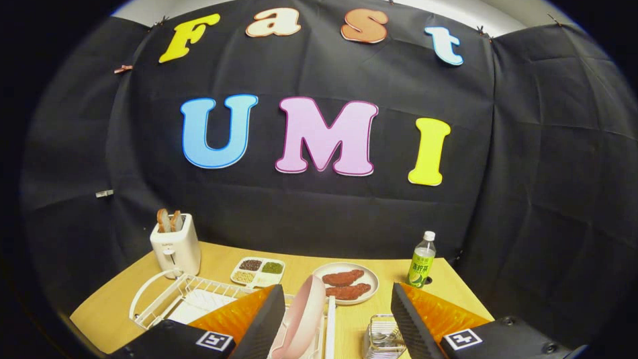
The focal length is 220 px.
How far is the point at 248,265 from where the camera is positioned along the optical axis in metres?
0.617

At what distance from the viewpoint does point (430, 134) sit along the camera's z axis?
742 mm

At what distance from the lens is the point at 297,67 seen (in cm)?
68.5

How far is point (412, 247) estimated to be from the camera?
80.7 centimetres

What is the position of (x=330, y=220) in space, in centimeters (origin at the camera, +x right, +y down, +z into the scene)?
(4.1, 16.8, 77.0)

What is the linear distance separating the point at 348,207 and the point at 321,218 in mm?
108

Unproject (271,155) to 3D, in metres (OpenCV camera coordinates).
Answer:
(-0.160, -0.093, 0.727)

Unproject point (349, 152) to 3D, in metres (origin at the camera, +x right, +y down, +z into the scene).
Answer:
(0.102, -0.107, 0.736)

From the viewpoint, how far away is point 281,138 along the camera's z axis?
720 mm

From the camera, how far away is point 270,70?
68.1cm

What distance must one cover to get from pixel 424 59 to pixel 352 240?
889mm

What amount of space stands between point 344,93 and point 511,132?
752 mm

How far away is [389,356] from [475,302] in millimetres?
361

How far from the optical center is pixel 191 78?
2.169 ft

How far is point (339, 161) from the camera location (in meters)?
0.739

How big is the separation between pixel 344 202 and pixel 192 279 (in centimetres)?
58.4

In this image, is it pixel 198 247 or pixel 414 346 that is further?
pixel 198 247

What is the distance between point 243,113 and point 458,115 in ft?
2.700

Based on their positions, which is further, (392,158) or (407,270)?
(392,158)

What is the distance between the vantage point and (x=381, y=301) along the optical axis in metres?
0.476

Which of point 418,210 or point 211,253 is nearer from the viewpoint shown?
point 211,253
